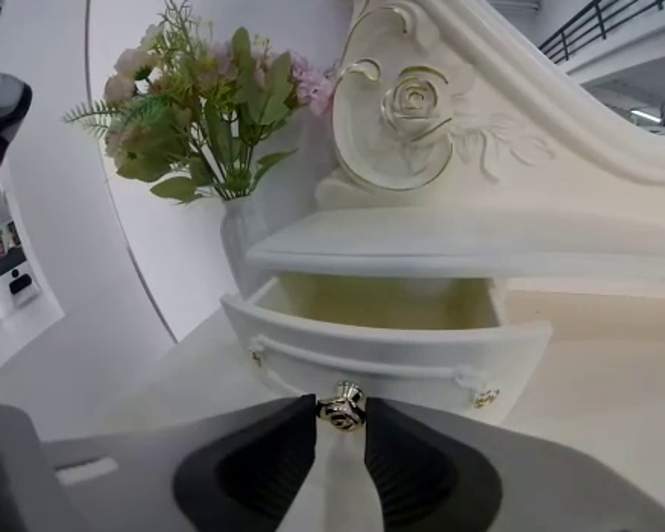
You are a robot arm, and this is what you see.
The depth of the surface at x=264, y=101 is 0.20 m.
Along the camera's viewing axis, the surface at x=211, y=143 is 0.22 m out.
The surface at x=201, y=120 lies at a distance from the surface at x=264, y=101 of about 0.07 m.
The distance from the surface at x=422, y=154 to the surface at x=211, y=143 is 0.22 m.
